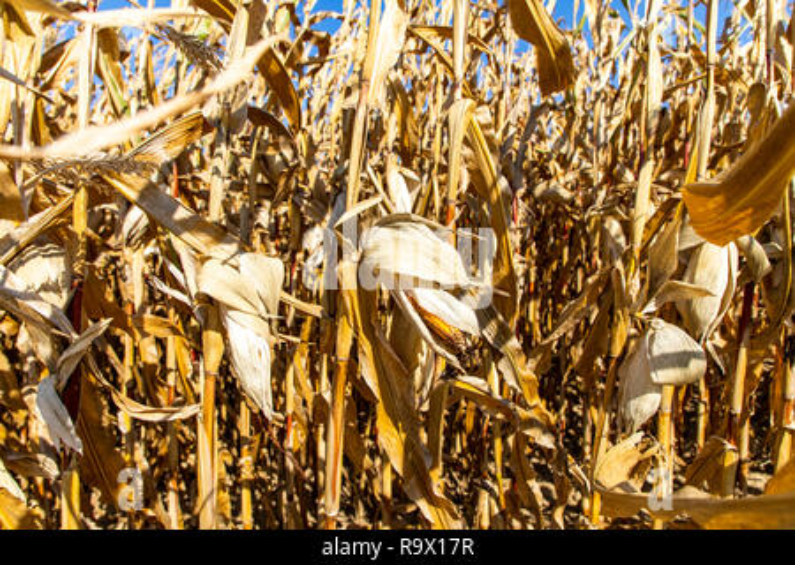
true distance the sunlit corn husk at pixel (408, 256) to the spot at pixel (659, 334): 53 cm
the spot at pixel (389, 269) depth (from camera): 106 cm
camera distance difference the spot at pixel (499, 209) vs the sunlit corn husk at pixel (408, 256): 20 cm
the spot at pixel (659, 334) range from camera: 131 cm
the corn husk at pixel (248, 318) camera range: 106 cm
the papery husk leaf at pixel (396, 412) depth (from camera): 121 cm
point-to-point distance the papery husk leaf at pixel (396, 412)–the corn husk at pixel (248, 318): 30 cm
